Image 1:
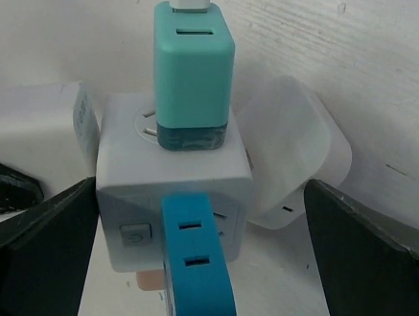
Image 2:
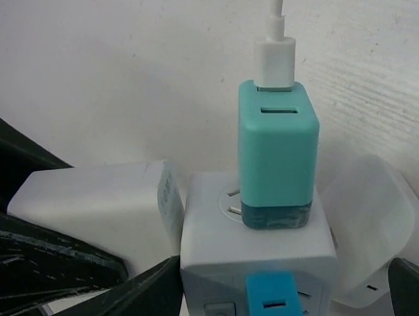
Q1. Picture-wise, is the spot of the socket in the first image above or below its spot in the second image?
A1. Above

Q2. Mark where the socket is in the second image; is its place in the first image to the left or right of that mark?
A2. Left

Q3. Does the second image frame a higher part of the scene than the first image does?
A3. Yes

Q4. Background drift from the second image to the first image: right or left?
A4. Left

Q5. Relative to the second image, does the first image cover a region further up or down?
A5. Down

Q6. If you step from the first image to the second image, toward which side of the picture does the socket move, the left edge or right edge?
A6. Right edge

